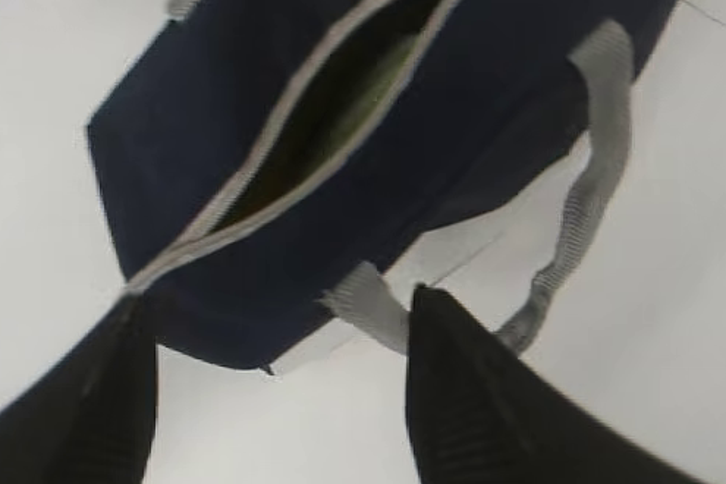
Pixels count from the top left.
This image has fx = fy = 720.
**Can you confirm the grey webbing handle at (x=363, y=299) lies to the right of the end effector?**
yes

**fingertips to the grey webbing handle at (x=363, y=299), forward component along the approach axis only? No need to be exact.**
Around 10 centimeters forward.

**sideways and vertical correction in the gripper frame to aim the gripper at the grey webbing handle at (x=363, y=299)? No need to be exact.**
It's 3 centimeters right and 5 centimeters down.

